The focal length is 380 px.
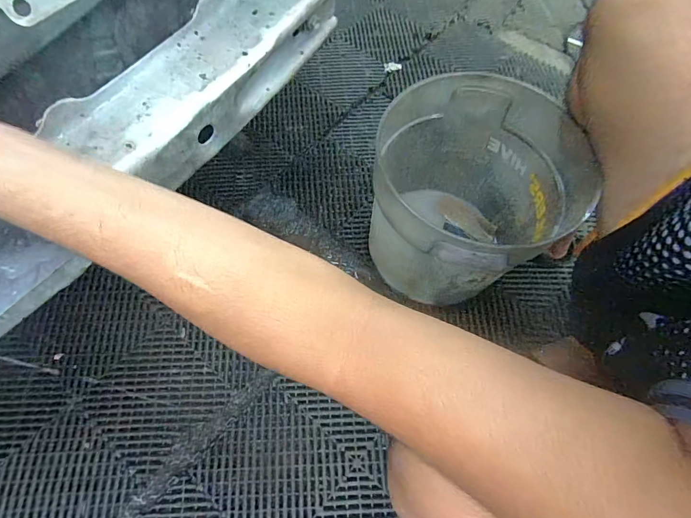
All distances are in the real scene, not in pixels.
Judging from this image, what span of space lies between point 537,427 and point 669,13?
0.47m

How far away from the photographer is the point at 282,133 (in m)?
0.93

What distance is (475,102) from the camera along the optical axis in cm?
64.0

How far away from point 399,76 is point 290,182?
1.445 feet

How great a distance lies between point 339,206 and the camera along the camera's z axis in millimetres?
855

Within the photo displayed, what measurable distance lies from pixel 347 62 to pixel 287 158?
354 millimetres

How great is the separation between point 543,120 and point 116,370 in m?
0.84

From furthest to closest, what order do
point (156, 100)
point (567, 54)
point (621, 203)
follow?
1. point (567, 54)
2. point (621, 203)
3. point (156, 100)

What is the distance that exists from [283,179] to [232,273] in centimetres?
68.5

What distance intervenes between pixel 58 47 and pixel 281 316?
1.236 feet

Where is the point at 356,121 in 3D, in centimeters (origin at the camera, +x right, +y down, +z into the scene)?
(2.5, -34.9, 96.8)

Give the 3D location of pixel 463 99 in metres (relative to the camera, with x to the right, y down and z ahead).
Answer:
(0.192, -0.262, 0.640)

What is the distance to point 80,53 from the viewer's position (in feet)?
1.28

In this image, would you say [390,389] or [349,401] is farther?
[349,401]

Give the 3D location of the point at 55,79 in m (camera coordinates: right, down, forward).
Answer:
(-0.306, -0.189, 0.380)

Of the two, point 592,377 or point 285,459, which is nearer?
point 592,377

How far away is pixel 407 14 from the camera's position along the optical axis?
111.8 cm

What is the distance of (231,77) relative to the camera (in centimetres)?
36.4

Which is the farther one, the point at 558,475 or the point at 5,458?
the point at 5,458

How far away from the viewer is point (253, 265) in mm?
235

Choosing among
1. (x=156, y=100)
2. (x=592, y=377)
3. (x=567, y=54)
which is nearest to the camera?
(x=156, y=100)

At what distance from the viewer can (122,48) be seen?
0.43 m

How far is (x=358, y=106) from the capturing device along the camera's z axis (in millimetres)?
987
